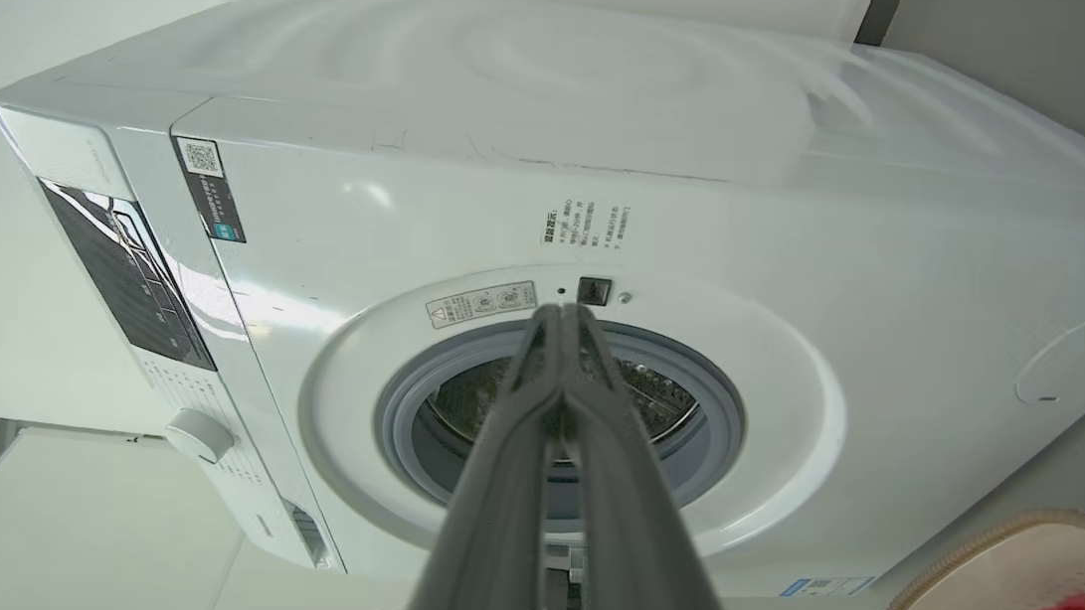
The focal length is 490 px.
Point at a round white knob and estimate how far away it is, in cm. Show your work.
Location: (198, 436)
Endpoints: (171, 422), (227, 450)
Apparent size = √((227 − 171)² + (450 − 422)²) = 63 px
Actual size ≈ 5.2 cm
Depth = focal length × actual size ÷ apparent size = 490 × 5.2 ÷ 63 = 40.4 cm
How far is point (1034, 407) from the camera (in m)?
0.400
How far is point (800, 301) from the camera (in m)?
0.322
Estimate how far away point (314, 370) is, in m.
0.379
